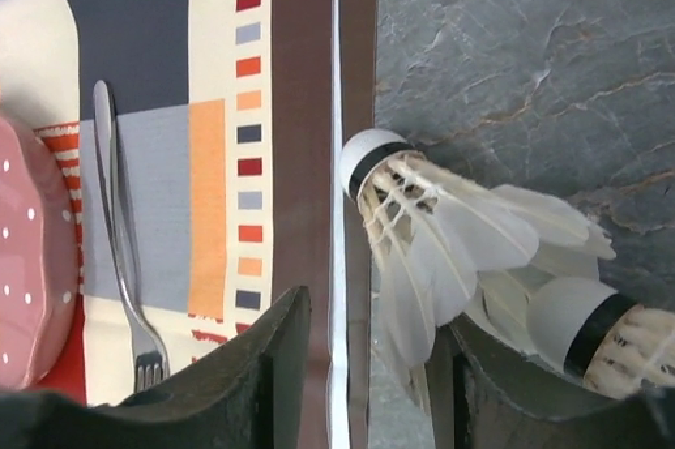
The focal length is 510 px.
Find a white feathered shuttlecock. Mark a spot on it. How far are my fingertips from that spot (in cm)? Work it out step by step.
Where the fingertips would meet: at (365, 298), depth ≈ 14.9 cm
White feathered shuttlecock: at (443, 231), depth ≈ 12.0 cm
Forward = object depth - fingertip depth = 12.0 - 14.9 = -2.9 cm
Right of the fingertips ≈ 1.8 cm
Down from the fingertips ≈ -2.0 cm
Total distance = sqrt(forward^2 + right^2 + down^2) = sqrt((-2.9)^2 + 1.8^2 + (-2.0)^2) = 4.0 cm
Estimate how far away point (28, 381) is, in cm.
27.6
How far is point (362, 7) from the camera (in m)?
0.185
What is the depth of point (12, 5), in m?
0.303
